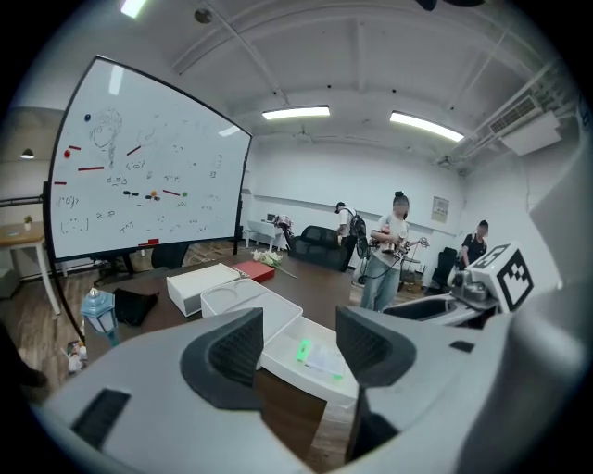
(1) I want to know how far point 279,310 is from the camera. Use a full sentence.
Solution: From the viewpoint of this photo, point 279,310 is 14.9 inches away.
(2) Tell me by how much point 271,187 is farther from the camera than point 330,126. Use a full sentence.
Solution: How much farther point 271,187 is than point 330,126 from the camera: 37.2 inches.
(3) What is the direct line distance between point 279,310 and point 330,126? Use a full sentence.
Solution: Point 330,126 lies at a distance from point 279,310 of about 148.1 inches.
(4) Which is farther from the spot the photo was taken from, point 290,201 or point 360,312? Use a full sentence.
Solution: Checking point 290,201 against point 360,312, the farther from the camera turns out to be point 290,201.
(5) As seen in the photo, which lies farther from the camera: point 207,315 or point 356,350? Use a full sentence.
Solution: Ranking point 207,315 and point 356,350 by depth, the farther comes out as point 207,315.
